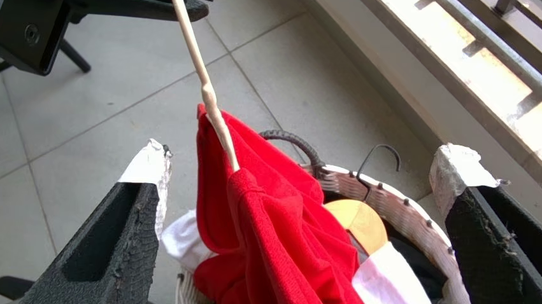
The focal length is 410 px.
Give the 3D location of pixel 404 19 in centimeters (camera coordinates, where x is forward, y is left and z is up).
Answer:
(73.9, -23.7, 23.5)

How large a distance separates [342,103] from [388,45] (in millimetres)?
209

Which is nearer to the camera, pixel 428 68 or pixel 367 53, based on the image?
pixel 428 68

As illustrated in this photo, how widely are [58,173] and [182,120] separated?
0.344 metres

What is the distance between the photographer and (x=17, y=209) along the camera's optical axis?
101.8cm

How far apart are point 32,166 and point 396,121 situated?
93.0cm

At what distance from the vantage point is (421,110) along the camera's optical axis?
841 mm

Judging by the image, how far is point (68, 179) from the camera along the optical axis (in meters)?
1.034

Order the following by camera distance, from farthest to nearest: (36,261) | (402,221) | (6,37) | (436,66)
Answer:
(36,261), (436,66), (402,221), (6,37)

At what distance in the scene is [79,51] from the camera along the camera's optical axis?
1.238m

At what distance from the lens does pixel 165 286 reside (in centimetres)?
86.8

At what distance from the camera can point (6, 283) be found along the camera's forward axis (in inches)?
26.91

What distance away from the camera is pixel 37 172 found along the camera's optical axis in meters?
1.060

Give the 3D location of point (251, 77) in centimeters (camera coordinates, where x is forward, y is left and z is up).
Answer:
(109.1, 4.9, 19.5)

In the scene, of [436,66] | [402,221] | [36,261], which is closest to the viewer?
[402,221]

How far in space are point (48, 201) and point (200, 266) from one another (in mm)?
686

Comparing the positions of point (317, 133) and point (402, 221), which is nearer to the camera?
point (402, 221)

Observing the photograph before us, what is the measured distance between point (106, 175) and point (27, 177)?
0.223m

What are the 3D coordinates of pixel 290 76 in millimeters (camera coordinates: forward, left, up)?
(1073, -50, 194)

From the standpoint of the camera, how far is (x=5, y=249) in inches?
38.25

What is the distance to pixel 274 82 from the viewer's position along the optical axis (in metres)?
1.070

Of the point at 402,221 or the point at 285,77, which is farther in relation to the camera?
the point at 285,77

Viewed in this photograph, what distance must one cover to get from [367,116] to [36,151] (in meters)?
0.864
